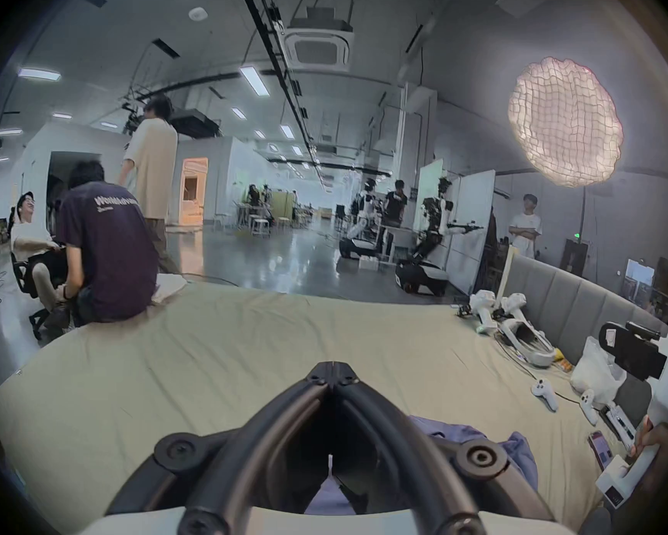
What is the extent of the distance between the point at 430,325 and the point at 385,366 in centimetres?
38.6

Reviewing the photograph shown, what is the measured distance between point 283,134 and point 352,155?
2551mm

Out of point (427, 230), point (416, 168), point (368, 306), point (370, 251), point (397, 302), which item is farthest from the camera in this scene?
point (416, 168)

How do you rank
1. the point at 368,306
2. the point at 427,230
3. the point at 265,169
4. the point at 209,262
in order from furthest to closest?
the point at 265,169, the point at 209,262, the point at 427,230, the point at 368,306

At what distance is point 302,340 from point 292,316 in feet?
0.52

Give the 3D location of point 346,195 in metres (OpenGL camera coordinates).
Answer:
(0.421, 2.417, -7.042)

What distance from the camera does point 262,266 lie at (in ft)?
10.33

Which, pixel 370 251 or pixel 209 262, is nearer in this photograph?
pixel 209 262

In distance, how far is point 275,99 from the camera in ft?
16.75

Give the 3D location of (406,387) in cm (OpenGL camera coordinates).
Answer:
(18.8, -31.1, -49.1)

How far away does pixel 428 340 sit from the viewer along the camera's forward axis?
2.392 feet

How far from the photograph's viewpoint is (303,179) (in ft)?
22.81

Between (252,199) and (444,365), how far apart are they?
22.236ft

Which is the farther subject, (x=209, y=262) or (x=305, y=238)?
(x=305, y=238)

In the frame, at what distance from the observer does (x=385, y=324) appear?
0.83 meters

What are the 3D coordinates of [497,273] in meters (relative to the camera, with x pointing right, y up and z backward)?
(2.699, -0.090, -2.939)

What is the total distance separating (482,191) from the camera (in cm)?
240.2

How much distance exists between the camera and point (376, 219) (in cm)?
401.9

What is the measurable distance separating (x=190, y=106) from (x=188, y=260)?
5.38 metres

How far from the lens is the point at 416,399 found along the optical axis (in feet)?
1.47

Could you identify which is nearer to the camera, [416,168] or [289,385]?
[289,385]

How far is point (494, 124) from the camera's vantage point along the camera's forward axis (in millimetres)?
4855

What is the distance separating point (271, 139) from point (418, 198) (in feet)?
18.39
